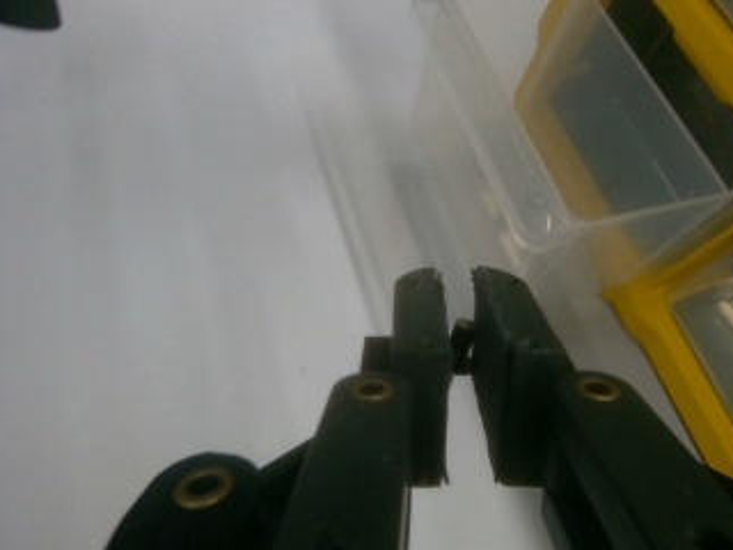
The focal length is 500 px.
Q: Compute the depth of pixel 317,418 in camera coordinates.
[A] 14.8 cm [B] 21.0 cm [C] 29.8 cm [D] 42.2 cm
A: B
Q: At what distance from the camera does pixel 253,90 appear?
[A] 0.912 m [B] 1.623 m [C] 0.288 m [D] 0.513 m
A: C
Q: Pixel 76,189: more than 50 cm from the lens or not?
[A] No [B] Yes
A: A
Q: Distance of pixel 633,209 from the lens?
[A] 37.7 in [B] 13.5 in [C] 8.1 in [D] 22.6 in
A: C
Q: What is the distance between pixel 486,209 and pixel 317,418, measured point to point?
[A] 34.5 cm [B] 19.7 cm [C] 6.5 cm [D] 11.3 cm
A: D
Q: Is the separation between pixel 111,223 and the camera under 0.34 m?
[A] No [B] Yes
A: B
